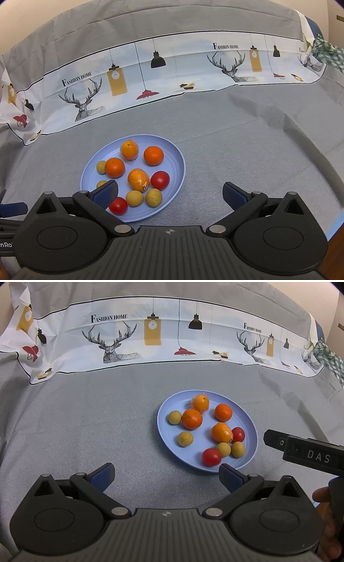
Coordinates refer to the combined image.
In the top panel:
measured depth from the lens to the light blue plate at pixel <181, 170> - 26.2 cm.
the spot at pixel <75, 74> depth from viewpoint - 49.3 cm.
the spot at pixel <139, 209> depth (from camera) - 23.0 cm.
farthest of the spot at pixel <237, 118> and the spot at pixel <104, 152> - The spot at pixel <237, 118>.
